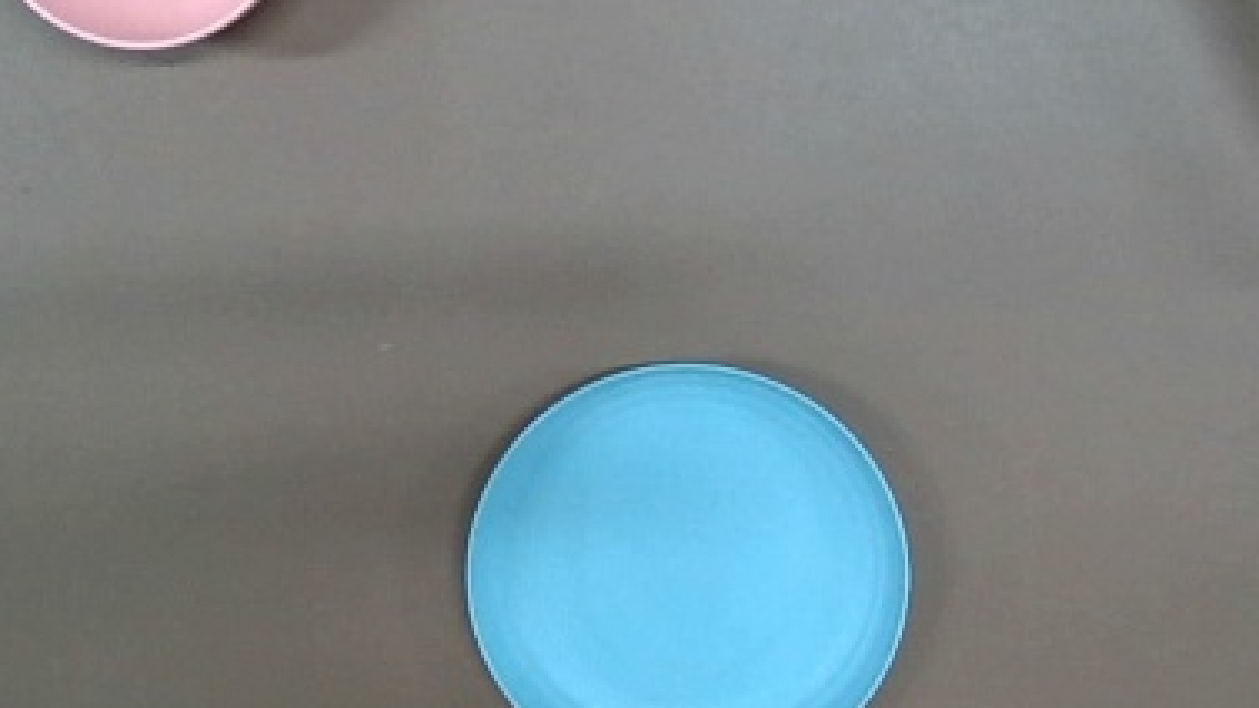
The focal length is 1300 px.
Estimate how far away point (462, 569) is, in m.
0.61
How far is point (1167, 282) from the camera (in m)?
0.58
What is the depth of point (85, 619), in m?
0.61
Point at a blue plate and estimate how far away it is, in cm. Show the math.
Pixel: (686, 576)
Edges: (465, 577), (910, 577)
Size in the image = 910 - 465 = 445 px
Actual size: about 20.4 cm
Distance from the camera = focal length * actual size / size in the image = 1300 * 20.4 / 445 = 59.6 cm
